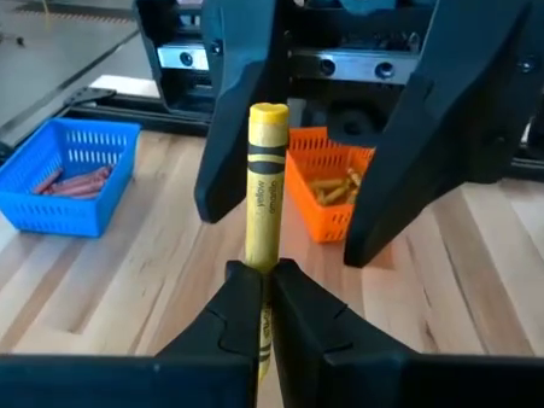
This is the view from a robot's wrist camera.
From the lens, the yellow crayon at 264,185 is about 8.9 cm away.
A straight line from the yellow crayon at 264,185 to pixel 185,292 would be 27.1 cm long.
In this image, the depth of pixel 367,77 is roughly 14.2 cm.
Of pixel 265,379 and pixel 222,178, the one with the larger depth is pixel 265,379.
